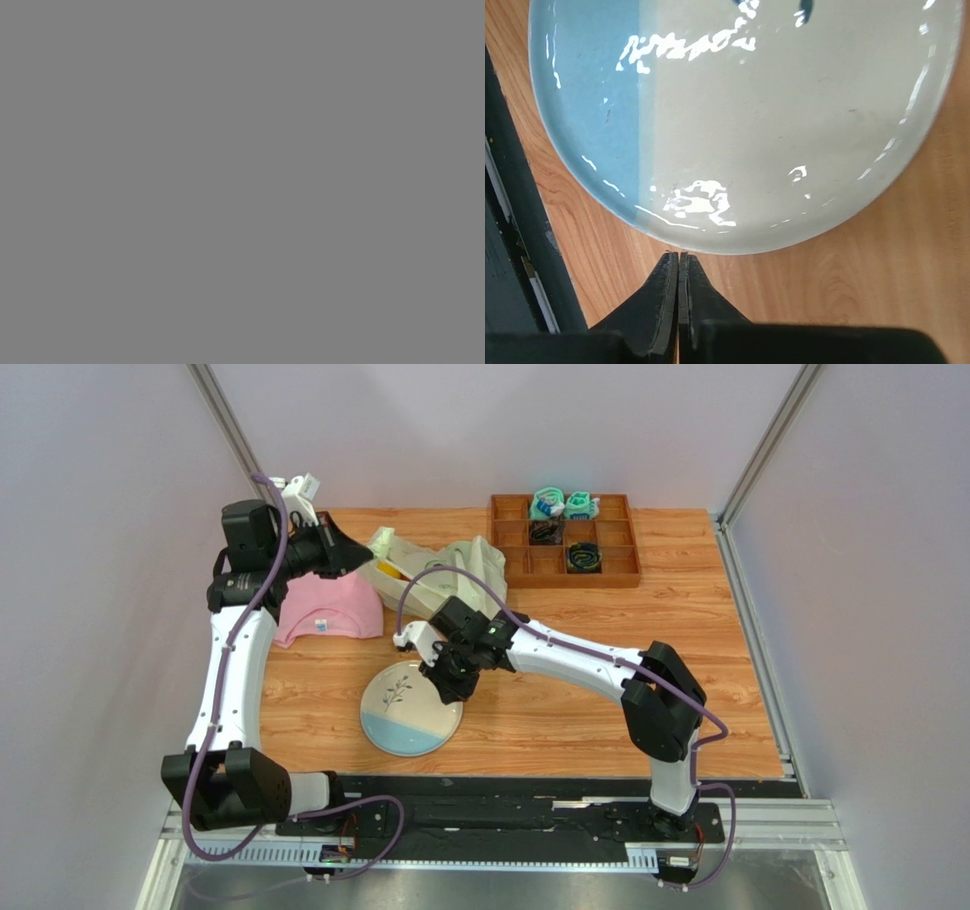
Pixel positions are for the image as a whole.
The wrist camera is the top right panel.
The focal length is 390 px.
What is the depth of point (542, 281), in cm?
28.1
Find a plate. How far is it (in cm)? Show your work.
Pixel: (750, 117)
Endpoints: (545, 127), (930, 127)
Size in pixels = 930 - 545 = 385 px
True size ~ 20.3 cm
Depth = focal length * true size / size in pixels = 390 * 20.3 / 385 = 20.6 cm
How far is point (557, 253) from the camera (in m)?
0.27
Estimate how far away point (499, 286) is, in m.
0.28
